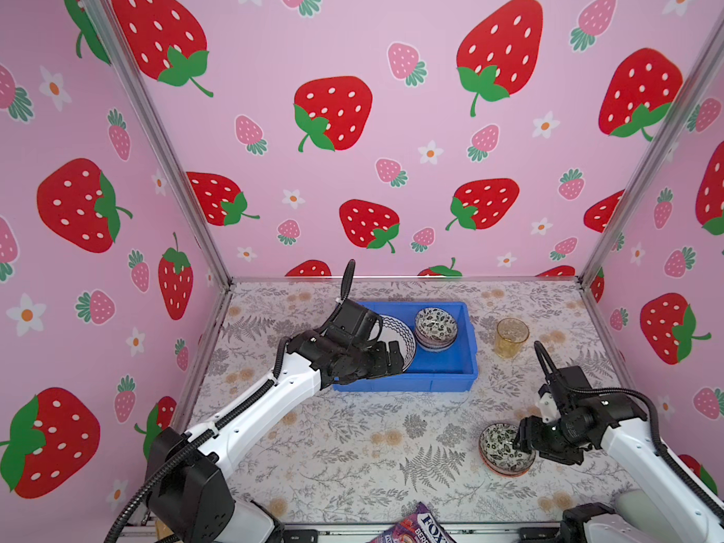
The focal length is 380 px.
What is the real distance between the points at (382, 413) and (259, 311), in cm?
50.6
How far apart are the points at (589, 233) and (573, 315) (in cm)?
25.0
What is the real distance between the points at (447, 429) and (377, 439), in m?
0.173
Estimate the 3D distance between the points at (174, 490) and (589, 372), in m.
0.986
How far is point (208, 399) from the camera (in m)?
0.974
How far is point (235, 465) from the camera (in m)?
0.459
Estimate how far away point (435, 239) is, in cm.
116.4
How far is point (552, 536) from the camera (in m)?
0.765
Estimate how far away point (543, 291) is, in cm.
121.7
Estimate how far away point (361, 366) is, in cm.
68.0
